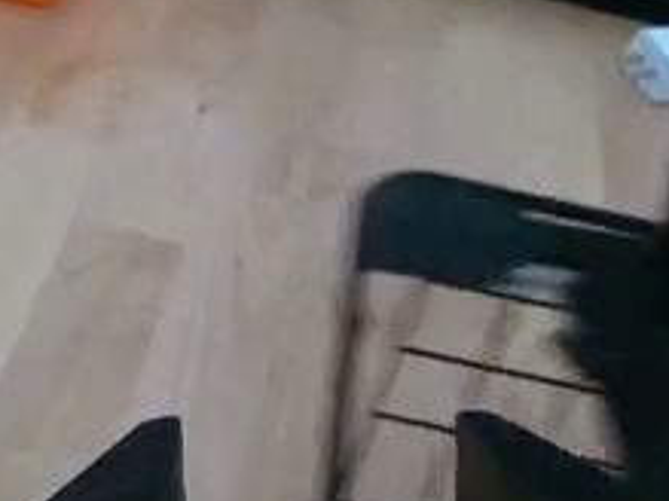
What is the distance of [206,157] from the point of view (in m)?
0.452

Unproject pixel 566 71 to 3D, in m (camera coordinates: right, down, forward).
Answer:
(0.126, -0.098, 0.567)

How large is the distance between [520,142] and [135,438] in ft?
1.423

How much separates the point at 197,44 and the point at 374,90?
0.310 ft

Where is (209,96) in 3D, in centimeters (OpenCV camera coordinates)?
(-6.3, -7.5, 48.3)

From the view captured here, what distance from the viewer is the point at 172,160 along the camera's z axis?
0.445 meters

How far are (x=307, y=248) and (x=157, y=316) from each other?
7.7 cm

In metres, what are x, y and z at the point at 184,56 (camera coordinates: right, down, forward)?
(-0.077, -0.098, 0.500)

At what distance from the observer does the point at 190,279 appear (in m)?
0.398

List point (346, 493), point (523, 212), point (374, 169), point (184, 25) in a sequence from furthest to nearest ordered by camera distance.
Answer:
point (184, 25), point (374, 169), point (346, 493), point (523, 212)

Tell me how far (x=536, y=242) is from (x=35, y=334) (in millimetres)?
216

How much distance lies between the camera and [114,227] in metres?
0.408

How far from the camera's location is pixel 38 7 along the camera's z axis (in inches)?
19.78

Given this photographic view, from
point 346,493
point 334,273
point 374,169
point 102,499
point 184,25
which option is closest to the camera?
point 102,499

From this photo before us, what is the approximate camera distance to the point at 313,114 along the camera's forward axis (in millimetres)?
491

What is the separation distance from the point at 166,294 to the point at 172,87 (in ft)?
0.446

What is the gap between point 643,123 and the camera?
548mm

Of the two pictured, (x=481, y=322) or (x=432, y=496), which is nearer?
(x=432, y=496)

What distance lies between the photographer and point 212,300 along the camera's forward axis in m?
0.393

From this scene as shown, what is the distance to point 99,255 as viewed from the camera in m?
0.395

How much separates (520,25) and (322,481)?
341 mm

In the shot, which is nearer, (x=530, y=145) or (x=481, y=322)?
(x=481, y=322)

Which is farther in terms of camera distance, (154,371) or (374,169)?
(374,169)
